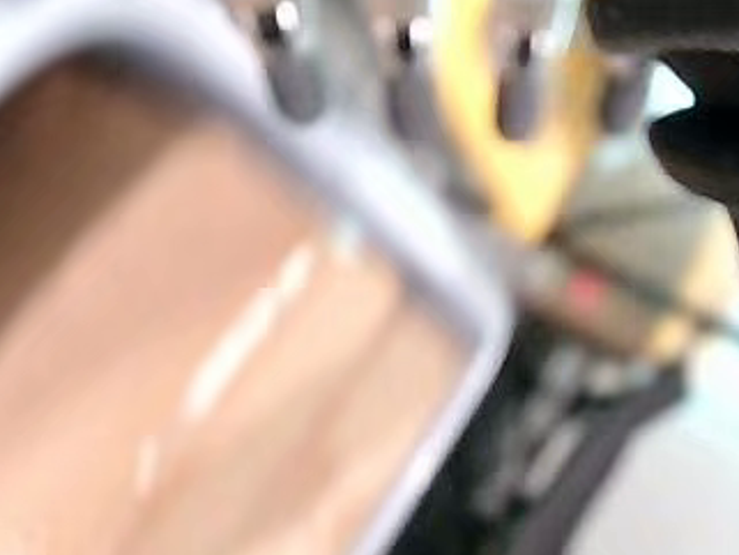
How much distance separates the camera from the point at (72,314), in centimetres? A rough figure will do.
About 19 centimetres.
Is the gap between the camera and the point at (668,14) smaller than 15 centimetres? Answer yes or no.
Yes.
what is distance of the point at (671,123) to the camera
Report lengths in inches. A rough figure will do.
3 inches, roughly.
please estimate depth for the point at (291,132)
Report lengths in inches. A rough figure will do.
Its depth is about 8 inches.
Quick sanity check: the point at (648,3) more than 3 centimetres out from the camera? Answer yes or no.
Yes.
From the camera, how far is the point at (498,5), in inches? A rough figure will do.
That's 5 inches.
